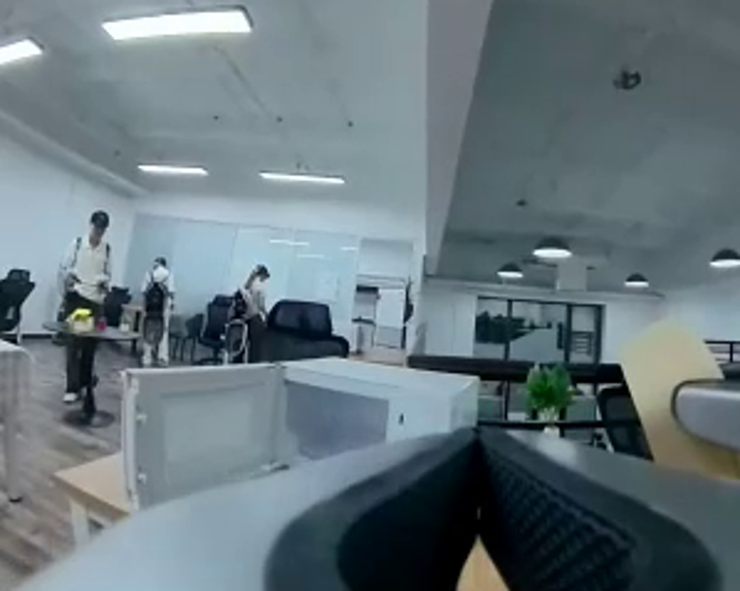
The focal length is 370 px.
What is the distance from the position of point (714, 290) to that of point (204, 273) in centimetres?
821.1

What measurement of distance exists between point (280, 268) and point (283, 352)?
4055mm

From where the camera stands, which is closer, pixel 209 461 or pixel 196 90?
pixel 209 461

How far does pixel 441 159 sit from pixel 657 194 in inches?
155.53

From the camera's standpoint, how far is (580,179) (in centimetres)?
423.4

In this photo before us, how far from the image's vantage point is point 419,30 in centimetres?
277.5

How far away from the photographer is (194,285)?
591.5cm

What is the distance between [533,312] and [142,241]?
21.590 feet

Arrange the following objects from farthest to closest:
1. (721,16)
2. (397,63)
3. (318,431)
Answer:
(397,63), (721,16), (318,431)

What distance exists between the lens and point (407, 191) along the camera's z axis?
5926 millimetres

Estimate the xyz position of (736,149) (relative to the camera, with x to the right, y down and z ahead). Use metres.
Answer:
(4.058, -1.586, 2.685)

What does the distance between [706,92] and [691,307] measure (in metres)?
3.888

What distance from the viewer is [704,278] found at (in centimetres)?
443.1

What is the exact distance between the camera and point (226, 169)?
20.413 ft

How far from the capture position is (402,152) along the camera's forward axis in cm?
505.5

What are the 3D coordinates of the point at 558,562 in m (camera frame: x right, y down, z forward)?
(0.037, 0.060, 0.067)

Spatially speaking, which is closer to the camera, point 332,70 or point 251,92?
point 332,70

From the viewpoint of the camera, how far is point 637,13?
69.37 inches

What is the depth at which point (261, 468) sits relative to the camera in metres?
0.851

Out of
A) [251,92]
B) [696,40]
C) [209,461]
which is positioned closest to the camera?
[209,461]

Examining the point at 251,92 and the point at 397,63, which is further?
the point at 251,92

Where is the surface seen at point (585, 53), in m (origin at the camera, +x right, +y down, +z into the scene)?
(1.673, -1.987, 2.289)

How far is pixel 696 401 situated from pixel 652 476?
0.335 feet
